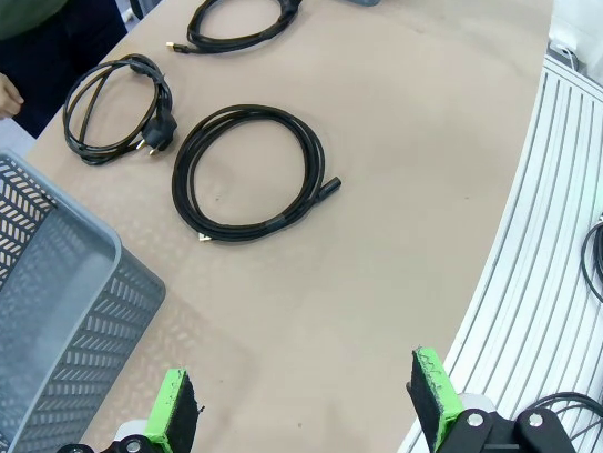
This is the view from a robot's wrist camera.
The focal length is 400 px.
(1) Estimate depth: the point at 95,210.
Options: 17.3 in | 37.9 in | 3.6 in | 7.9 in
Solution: 17.3 in
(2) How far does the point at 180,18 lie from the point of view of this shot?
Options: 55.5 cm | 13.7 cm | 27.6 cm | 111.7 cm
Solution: 55.5 cm
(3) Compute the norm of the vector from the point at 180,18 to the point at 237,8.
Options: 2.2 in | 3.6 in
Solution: 3.6 in
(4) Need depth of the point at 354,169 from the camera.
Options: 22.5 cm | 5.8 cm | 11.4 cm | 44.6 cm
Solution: 44.6 cm
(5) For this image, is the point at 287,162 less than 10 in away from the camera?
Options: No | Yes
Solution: No
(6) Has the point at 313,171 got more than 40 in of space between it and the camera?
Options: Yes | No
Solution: No
